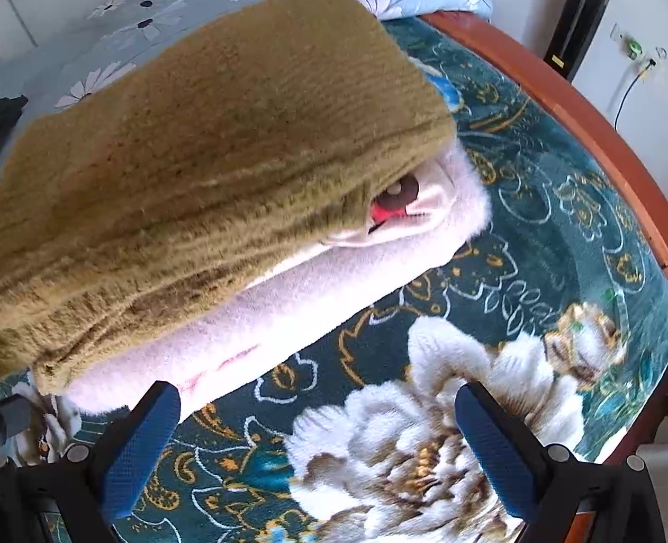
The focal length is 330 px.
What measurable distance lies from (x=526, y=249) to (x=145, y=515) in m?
0.42

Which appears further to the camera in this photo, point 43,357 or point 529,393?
point 529,393

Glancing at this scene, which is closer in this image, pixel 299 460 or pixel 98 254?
pixel 98 254

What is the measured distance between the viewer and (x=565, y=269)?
25.3cm

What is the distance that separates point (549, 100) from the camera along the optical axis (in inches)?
14.16

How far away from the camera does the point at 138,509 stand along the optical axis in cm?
18.6

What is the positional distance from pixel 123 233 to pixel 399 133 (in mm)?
113

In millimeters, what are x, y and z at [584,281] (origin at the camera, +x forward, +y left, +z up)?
(250, -248, -6)

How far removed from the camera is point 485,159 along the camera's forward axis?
0.30 m

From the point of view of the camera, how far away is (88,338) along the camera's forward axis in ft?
0.37

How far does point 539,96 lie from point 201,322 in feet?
1.73

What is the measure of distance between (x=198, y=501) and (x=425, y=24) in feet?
2.42

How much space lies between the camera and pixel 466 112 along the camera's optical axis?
1.093 ft

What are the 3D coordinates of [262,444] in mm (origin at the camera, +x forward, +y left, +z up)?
(213, 52, -129)

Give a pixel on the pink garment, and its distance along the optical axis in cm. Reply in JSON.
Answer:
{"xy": [317, 292], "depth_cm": 17.8}

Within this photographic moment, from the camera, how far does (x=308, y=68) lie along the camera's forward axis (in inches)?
5.08

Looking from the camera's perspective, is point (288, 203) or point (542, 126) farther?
point (542, 126)

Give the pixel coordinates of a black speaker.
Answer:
(577, 22)

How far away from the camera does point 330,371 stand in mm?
234
